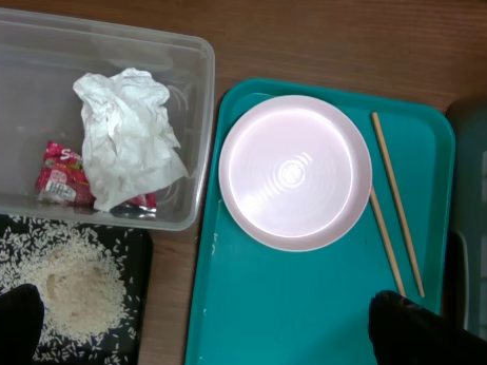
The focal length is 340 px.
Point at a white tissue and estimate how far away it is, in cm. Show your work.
Location: (133, 165)
Edge pixels: (114, 76), (140, 194)
Apparent span = sqrt((140 - 114)^2 + (194 - 76)^2) = 121 px
Physical span: about 13.6 cm
Depth = focal length * physical span / apparent span = 340 * 13.6 / 121 = 38.2 cm
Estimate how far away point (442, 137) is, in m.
0.43
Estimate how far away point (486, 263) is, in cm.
38.3
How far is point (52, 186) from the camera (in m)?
0.38
